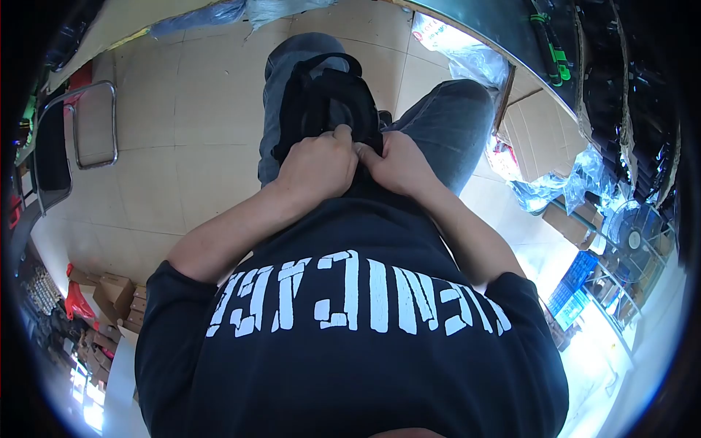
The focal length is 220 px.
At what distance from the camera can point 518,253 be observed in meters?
1.63

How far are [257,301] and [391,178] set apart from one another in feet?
0.66

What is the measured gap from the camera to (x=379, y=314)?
0.16 metres

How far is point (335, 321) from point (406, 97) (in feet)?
4.35

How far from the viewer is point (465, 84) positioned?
37.0cm

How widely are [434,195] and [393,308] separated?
0.16 metres

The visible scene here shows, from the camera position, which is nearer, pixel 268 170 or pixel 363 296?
pixel 363 296

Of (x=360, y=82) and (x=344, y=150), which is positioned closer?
(x=360, y=82)

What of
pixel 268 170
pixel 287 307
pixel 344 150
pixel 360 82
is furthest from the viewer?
pixel 268 170

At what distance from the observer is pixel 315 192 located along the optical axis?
0.833ft

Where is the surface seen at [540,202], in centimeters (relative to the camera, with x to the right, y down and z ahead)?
(120.7, -9.0, 104.6)

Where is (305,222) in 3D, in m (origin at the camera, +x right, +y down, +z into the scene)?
(-0.052, 0.006, 0.252)

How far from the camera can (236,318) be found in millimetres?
151

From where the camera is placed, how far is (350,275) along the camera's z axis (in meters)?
0.18

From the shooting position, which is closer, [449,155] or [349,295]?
[349,295]

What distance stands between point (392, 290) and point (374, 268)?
0.082 ft

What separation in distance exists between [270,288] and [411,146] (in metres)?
0.23

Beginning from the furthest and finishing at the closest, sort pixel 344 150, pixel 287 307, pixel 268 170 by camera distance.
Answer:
1. pixel 268 170
2. pixel 344 150
3. pixel 287 307

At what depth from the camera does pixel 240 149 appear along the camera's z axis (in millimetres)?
904

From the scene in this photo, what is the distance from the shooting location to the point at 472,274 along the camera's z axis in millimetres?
290

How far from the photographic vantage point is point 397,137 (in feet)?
0.89

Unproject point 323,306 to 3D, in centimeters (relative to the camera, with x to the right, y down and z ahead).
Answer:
(-2.0, 6.5, 15.3)

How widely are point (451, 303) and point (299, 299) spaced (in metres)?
0.13
